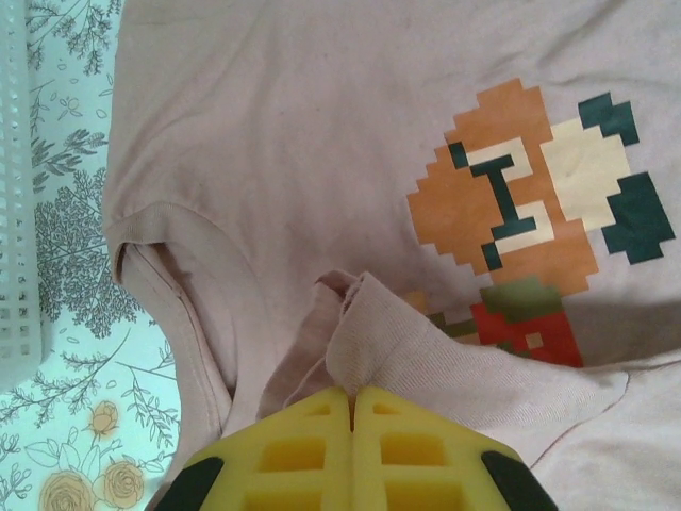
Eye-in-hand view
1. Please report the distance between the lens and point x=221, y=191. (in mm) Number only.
244
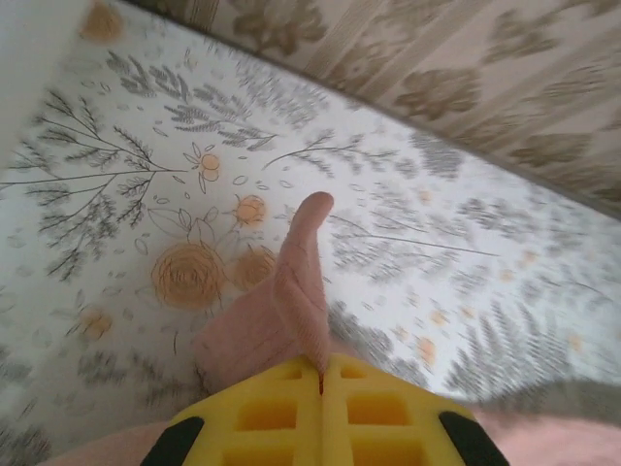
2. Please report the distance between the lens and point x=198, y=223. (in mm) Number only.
225
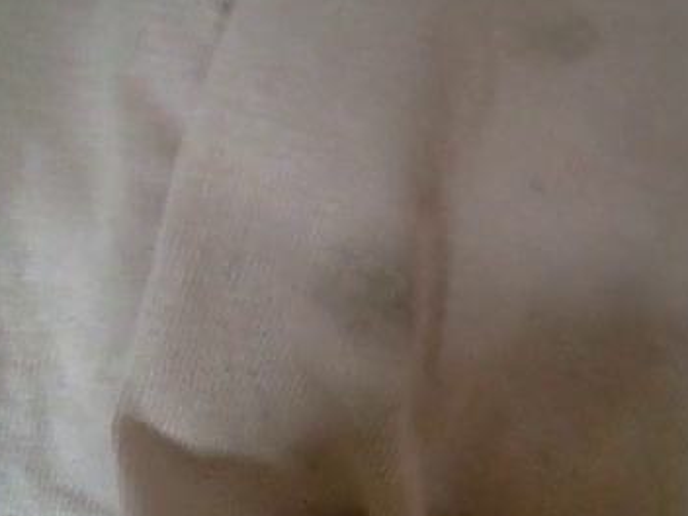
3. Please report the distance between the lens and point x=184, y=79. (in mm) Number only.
91
